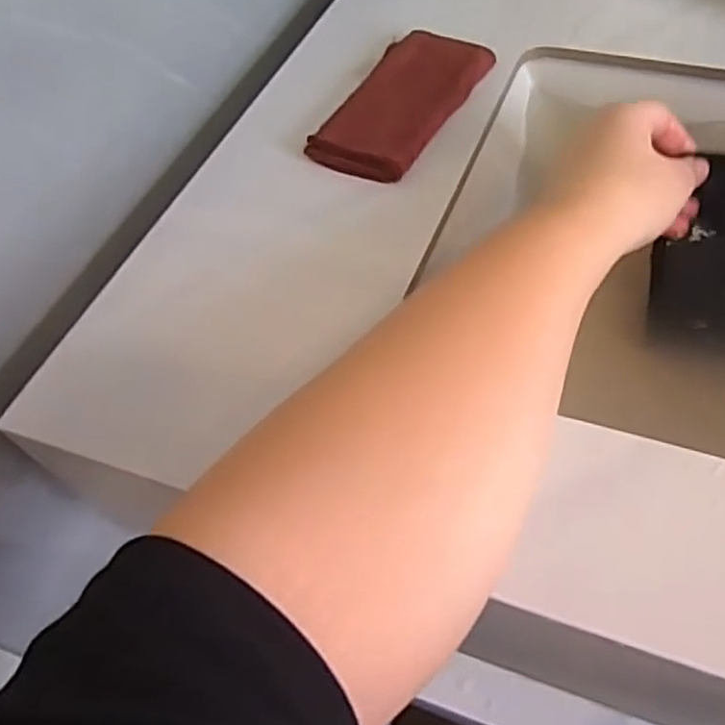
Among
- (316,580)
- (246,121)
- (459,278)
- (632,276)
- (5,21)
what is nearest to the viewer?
(316,580)

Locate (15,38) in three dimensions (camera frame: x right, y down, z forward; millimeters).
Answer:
(-191, -181, 416)

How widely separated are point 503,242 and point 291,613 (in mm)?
184

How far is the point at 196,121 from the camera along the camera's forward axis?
55.9 cm

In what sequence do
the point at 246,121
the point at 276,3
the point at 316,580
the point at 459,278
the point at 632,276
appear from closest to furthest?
the point at 316,580
the point at 459,278
the point at 632,276
the point at 246,121
the point at 276,3

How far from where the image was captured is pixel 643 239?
1.232 feet

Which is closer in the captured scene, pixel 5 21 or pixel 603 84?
pixel 5 21

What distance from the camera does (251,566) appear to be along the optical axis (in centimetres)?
27.1

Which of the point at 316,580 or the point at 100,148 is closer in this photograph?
the point at 316,580

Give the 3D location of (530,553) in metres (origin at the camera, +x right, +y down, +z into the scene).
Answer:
(0.076, 0.083, 0.334)

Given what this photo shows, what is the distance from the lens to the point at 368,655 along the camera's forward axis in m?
0.281

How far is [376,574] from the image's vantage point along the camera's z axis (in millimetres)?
283

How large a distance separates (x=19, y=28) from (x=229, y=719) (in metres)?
0.370

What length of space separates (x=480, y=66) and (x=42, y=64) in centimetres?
28.4

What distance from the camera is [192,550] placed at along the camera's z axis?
27.8 centimetres

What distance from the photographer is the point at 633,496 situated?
13.23 inches

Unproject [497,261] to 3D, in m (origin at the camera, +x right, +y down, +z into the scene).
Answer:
(0.065, -0.048, 0.340)

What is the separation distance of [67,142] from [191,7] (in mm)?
135

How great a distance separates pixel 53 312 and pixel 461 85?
0.310 metres

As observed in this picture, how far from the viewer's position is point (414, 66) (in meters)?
0.505

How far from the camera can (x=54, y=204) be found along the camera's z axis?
473 mm

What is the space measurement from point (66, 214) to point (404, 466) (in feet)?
1.006
